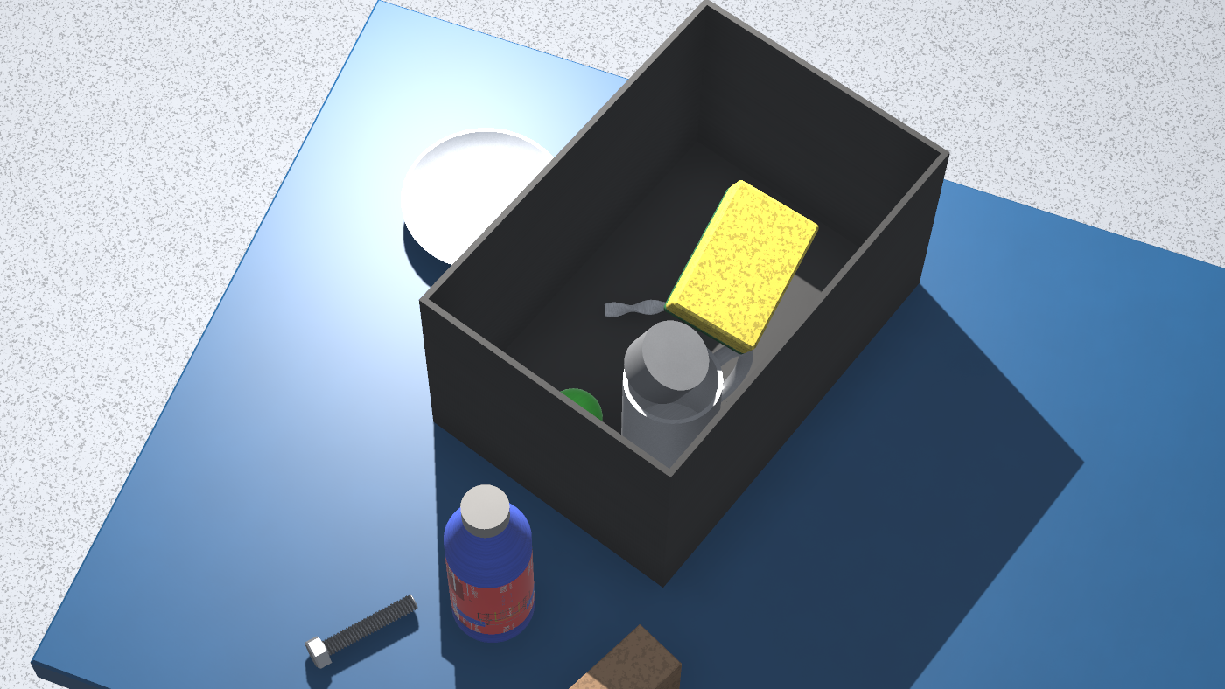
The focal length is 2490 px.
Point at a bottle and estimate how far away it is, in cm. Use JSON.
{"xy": [489, 566], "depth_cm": 154.4}
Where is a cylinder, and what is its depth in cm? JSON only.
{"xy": [666, 362], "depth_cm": 160.2}
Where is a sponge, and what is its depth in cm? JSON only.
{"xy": [741, 267], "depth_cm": 162.8}
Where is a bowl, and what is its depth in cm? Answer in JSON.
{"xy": [466, 186], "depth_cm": 180.8}
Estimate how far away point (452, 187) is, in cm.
180.7
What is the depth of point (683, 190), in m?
1.809
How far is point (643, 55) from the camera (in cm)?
290.4
